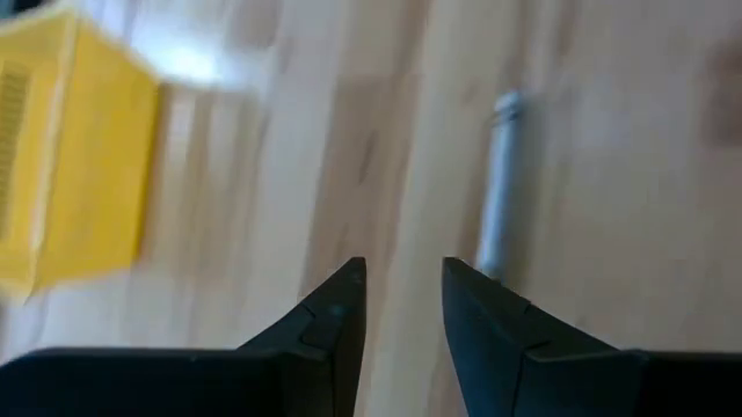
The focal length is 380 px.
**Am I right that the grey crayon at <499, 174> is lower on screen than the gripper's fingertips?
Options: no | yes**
no

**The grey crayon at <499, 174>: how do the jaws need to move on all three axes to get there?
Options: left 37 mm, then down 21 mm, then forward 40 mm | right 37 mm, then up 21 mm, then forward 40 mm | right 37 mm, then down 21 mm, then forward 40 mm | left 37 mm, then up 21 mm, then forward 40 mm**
right 37 mm, then up 21 mm, then forward 40 mm

